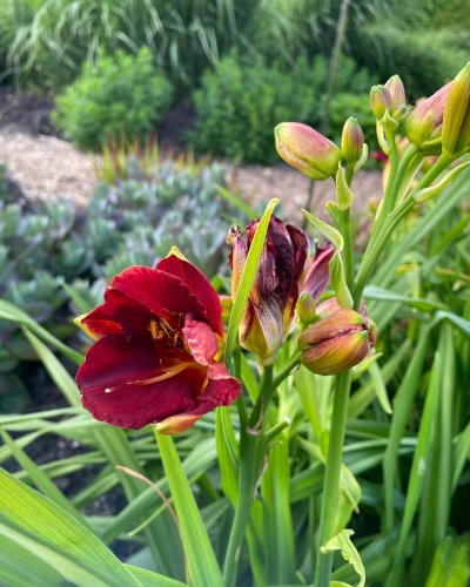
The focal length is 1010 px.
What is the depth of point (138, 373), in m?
0.56
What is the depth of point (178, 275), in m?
0.56
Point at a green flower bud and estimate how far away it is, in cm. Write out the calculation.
Position in the image: (336, 342)
Edge pixels: (302, 359), (374, 323)
Size in pixels = √((374 - 302)² + (359 - 323)²) = 80 px
True size ≈ 4.4 cm
Depth = focal length × true size / size in pixels = 1010 × 4.4 / 80 = 55.5 cm
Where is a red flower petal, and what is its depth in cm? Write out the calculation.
Position in the image: (133, 385)
Edge pixels: (76, 375), (199, 395)
Size in pixels = √((199 - 76)² + (395 - 375)²) = 125 px
True size ≈ 6.8 cm
Depth = focal length × true size / size in pixels = 1010 × 6.8 / 125 = 54.9 cm
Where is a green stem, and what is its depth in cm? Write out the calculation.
Position in the image: (378, 249)
Edge pixels: (355, 308), (407, 198)
Size in pixels = √((407 - 355)² + (308 - 198)²) = 122 px
True size ≈ 6.9 cm
Depth = focal length × true size / size in pixels = 1010 × 6.9 / 122 = 57.1 cm
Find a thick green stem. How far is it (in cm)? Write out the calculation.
Position in the image: (347, 248)
Edge pixels: (344, 210), (350, 289)
Size in pixels = √((350 - 344)² + (289 - 210)²) = 79 px
True size ≈ 4.6 cm
Depth = focal length × true size / size in pixels = 1010 × 4.6 / 79 = 58.8 cm
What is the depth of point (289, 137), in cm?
60.6
